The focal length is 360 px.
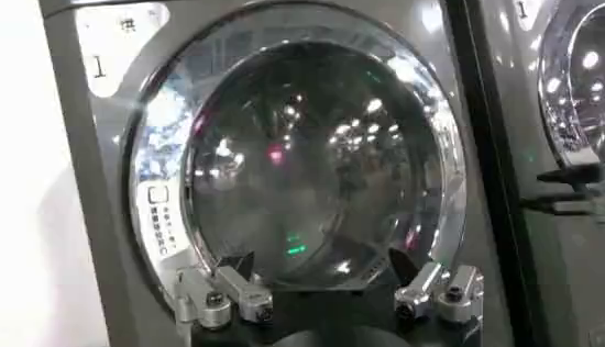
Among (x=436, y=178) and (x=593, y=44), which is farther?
(x=593, y=44)

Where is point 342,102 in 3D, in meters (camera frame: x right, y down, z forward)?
(0.068, -0.120, 0.614)

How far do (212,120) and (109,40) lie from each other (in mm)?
175

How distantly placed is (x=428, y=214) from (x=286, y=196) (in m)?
0.25

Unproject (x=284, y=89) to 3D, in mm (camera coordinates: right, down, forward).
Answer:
(-29, -135, 586)

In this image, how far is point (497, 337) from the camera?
2.331 ft

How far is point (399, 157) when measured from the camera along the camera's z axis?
25.22 inches

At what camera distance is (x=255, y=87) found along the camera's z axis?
56.7cm

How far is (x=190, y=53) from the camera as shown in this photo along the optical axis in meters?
0.53

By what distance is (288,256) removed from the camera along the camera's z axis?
1.913 feet

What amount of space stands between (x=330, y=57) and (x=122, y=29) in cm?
30.9

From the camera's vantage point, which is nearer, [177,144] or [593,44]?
[177,144]

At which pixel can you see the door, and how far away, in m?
[297, 155], 0.597 m

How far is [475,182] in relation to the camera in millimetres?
740

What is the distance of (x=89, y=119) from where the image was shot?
1.646ft

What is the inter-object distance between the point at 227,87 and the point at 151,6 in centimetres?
15.5

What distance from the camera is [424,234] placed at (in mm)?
625
